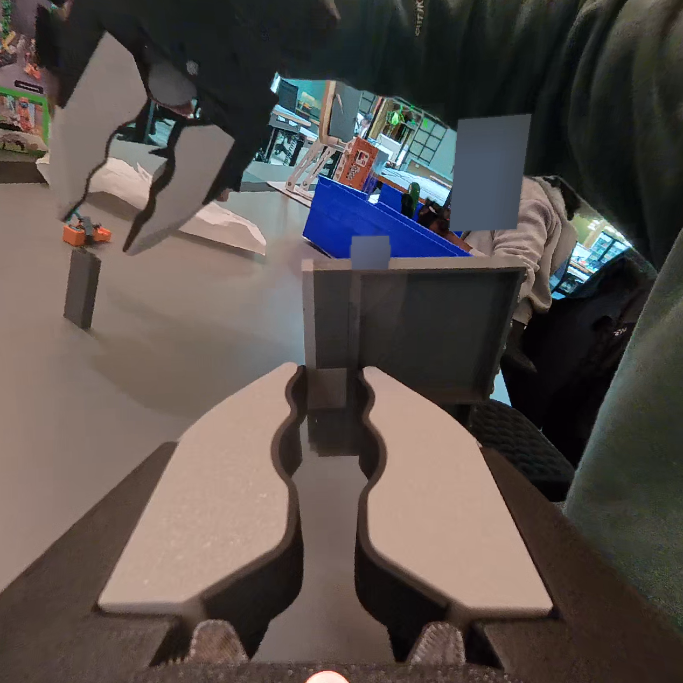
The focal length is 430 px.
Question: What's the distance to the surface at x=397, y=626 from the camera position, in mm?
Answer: Approx. 66 millimetres

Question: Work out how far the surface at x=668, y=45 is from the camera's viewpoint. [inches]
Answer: Approx. 11.5 inches

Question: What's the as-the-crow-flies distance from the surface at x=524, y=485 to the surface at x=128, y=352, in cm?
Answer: Approx. 27.1 centimetres

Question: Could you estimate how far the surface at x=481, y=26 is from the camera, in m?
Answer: Approx. 0.321 metres

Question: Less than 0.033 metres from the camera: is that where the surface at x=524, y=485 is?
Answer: No

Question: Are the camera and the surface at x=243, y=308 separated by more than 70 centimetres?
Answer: No

